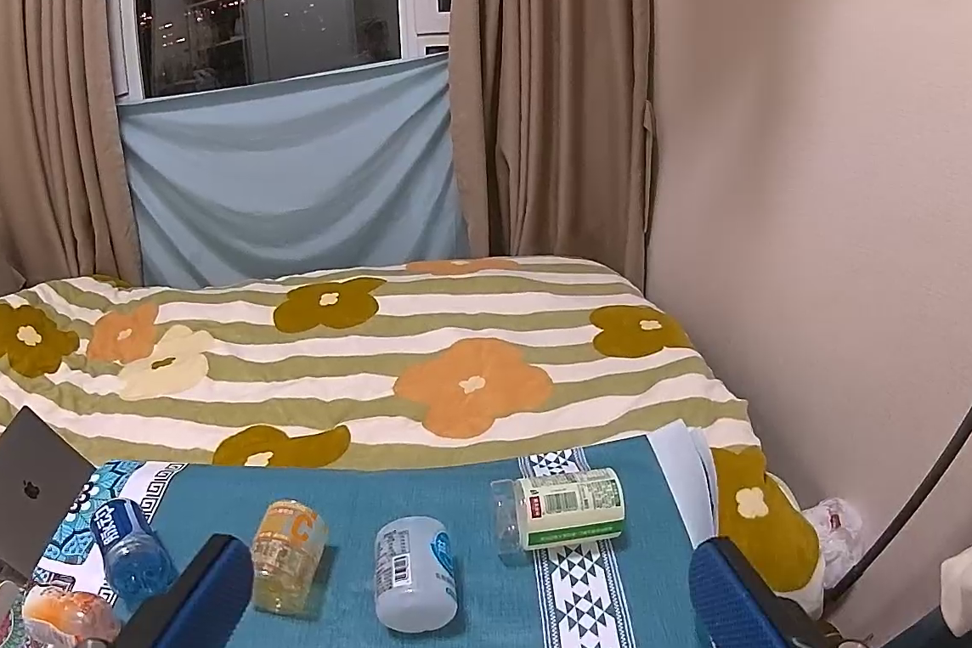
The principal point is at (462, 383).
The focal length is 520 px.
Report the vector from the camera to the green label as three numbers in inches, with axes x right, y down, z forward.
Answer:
(3.1, 3.8, 16.1)
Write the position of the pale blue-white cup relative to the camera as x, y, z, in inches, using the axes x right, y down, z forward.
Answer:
(-1.4, 5.0, 14.1)
